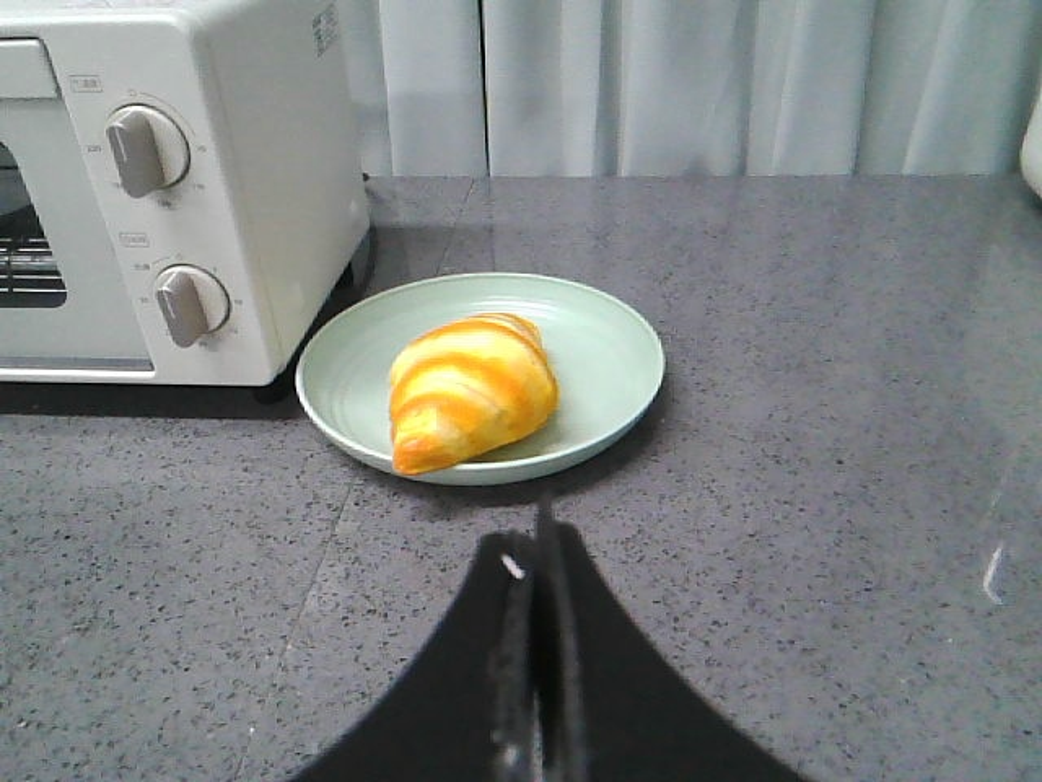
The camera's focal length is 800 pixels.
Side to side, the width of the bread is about 0.080 m.
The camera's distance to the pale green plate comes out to 0.461 m.
